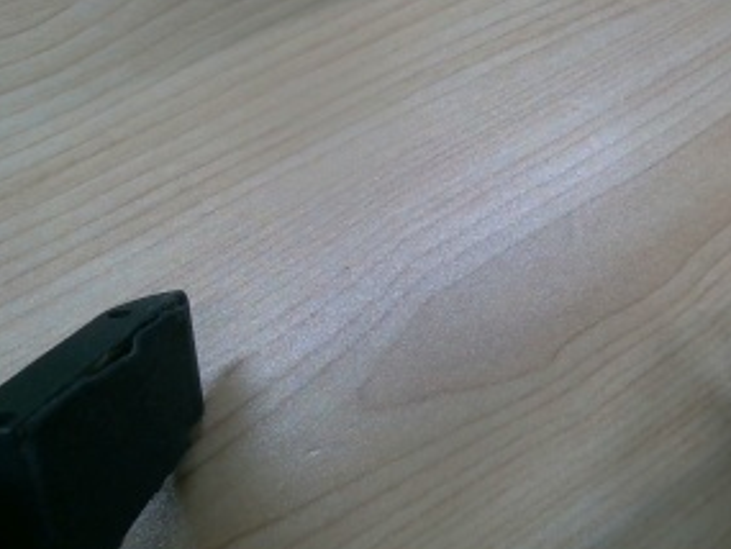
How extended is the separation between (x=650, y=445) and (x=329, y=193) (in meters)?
0.077

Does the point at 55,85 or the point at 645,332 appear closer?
the point at 645,332

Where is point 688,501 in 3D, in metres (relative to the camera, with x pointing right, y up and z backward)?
(0.052, -0.037, -0.085)

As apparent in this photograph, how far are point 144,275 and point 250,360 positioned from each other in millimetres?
28

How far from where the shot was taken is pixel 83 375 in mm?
66

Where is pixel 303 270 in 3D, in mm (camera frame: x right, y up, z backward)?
(-12, 1, -110)

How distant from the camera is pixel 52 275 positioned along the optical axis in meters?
0.113

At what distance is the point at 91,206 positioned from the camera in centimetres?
12.0

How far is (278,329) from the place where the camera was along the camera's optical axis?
0.343ft

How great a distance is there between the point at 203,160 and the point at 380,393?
0.211 feet

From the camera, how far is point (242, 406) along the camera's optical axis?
3.89 inches

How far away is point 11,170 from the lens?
126 mm

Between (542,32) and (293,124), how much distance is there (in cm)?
6.6

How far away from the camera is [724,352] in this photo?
0.314ft

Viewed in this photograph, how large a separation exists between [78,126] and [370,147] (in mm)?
66

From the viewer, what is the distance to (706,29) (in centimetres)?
13.2

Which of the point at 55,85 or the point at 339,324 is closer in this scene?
the point at 339,324

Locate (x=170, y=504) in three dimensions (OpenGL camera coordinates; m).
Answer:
(-0.031, -0.037, -0.092)

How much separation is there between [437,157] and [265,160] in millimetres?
37

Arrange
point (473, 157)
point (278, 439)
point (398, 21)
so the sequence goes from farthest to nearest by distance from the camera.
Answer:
point (398, 21) > point (473, 157) > point (278, 439)

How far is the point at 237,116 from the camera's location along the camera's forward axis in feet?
0.422

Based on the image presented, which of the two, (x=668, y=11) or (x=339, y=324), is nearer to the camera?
(x=339, y=324)

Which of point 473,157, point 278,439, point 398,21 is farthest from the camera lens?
point 398,21
